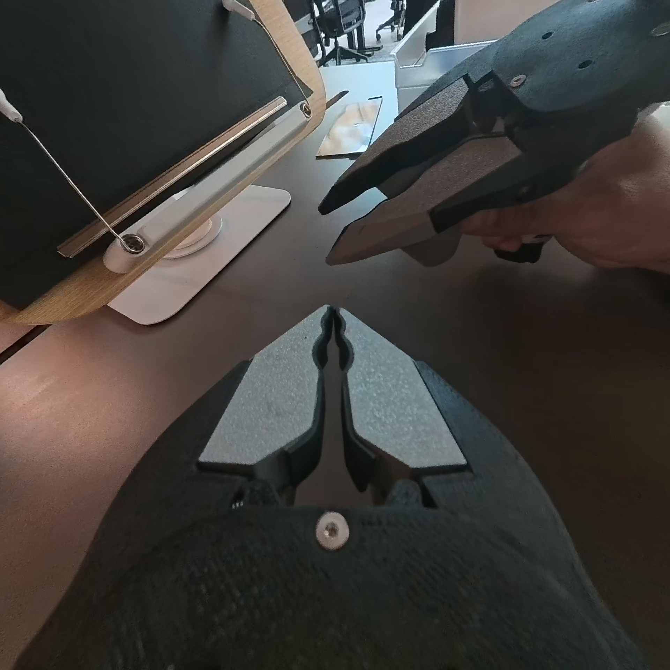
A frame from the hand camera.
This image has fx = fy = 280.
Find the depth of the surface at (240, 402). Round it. Roughly 8 cm
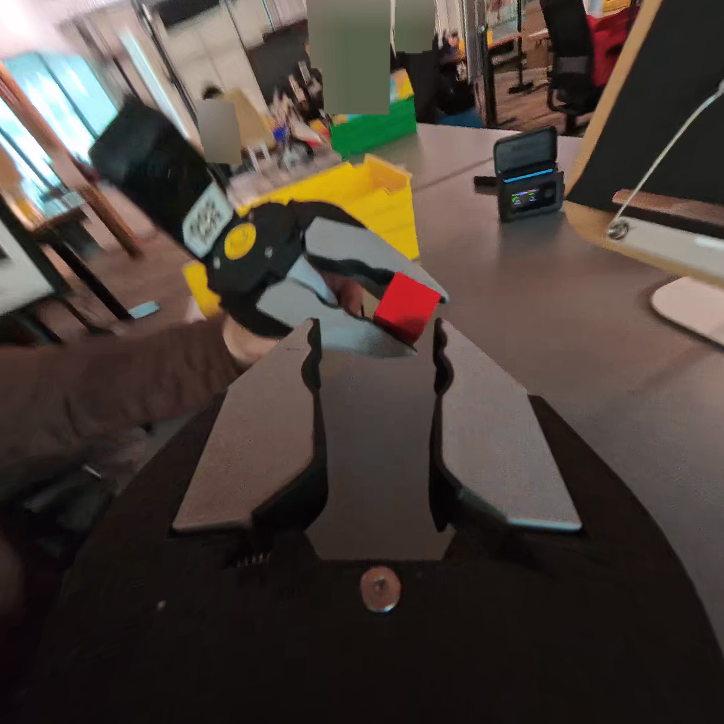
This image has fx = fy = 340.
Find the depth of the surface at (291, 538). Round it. Roughly 6 cm
